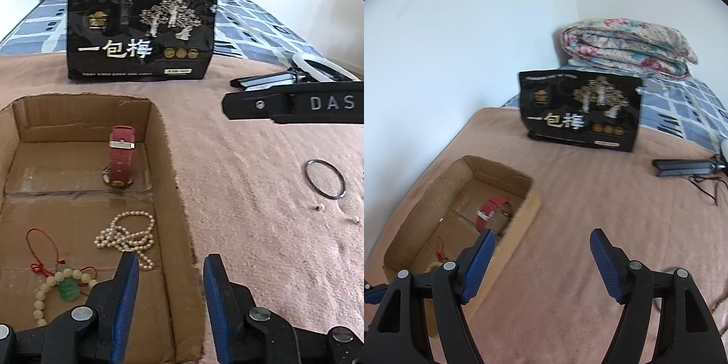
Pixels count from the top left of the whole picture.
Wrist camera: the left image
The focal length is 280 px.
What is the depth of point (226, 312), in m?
0.08
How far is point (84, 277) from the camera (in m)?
0.21
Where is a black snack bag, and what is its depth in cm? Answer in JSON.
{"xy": [140, 34], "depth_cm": 37.7}
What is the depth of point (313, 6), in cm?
135.5
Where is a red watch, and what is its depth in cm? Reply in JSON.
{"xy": [122, 155], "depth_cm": 23.5}
